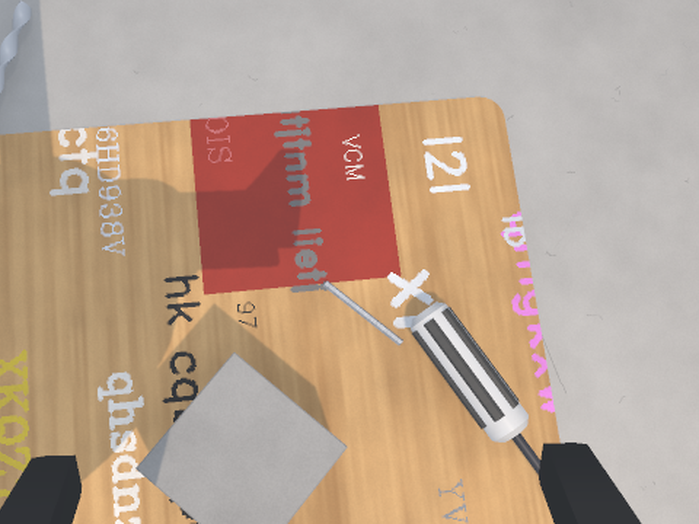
the cube @ (242,451) depth (from camera):
30 centimeters
the screwdriver @ (472,377) distance from viewpoint:
35 centimeters
line length the screwdriver @ (472,377) to the cube @ (242,451):
11 centimeters
sensor-to-spot at pixel (104,396) distance:
35 centimeters
range to the spot at pixel (465,492):
36 centimeters
the spot at pixel (265,280) depth (from camera):
37 centimeters
the spot at pixel (351,278) distance to camera:
38 centimeters
the spot at pixel (160,401) range from camera:
36 centimeters
